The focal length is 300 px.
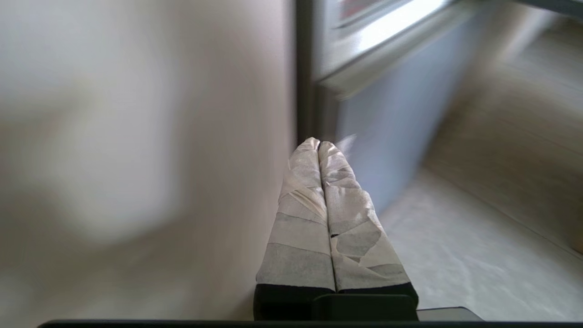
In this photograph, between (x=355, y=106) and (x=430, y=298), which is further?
(x=430, y=298)

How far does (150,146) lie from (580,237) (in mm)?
1446

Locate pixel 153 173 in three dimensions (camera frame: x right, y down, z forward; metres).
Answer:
(-0.176, 0.008, 0.376)

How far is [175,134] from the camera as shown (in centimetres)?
35.2

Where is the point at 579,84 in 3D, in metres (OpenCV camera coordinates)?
(1.654, -0.471, 1.683)

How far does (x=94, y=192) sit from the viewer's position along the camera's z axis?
0.353 metres

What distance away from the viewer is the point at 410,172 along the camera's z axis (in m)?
1.160

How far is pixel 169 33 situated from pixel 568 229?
4.977ft

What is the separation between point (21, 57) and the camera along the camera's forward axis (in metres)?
0.236

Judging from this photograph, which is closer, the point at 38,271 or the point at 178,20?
the point at 178,20

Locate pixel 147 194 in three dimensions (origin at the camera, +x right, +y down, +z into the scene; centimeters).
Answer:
(-19.2, 3.6, 39.4)

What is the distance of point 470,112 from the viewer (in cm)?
155.6

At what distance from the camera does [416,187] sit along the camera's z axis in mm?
1274

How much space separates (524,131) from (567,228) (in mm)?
537

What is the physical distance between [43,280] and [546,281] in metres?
1.402

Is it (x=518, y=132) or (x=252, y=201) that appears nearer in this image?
(x=252, y=201)

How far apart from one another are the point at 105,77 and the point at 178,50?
0.071 metres

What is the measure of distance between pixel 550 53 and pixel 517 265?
1.605 meters

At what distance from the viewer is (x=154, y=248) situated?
479mm

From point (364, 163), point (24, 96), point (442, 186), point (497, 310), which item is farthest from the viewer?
point (442, 186)

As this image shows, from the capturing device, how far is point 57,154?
30.0 cm

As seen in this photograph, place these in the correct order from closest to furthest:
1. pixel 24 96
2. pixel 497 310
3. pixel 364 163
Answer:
1. pixel 24 96
2. pixel 364 163
3. pixel 497 310

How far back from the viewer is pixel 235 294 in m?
0.765
